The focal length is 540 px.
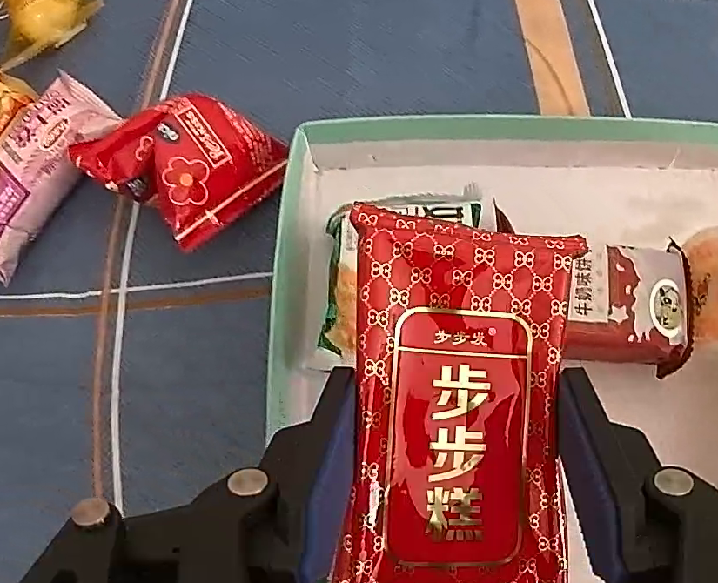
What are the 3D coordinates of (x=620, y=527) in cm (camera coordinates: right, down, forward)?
(3.8, 3.7, 6.8)

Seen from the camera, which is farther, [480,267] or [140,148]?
[140,148]

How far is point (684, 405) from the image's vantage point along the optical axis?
0.176 metres

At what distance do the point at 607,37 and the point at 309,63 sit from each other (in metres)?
0.160

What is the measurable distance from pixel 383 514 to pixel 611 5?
0.288m

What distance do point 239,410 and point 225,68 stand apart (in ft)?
0.560

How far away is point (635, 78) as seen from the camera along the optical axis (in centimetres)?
23.1

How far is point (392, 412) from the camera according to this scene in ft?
0.380

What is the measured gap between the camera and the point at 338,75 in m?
0.246

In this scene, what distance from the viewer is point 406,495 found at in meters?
0.112

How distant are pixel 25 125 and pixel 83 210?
0.052 metres

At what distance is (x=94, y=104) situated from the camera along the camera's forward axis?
0.759ft

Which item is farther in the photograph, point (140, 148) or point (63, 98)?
point (63, 98)

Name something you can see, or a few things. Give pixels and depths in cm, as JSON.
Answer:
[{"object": "blue checked cloth", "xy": [369, 12], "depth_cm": 25.9}, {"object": "maroon pack", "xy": [631, 307], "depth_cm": 16.6}, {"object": "green pack", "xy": [339, 292], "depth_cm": 18.0}, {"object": "red pack", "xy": [456, 431], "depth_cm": 11.5}]

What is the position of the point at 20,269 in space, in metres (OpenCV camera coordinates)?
(-0.173, -0.007, 0.231)

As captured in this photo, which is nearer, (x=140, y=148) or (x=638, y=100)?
(x=140, y=148)

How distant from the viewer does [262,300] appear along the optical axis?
21.2cm

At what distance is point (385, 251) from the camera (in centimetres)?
12.3
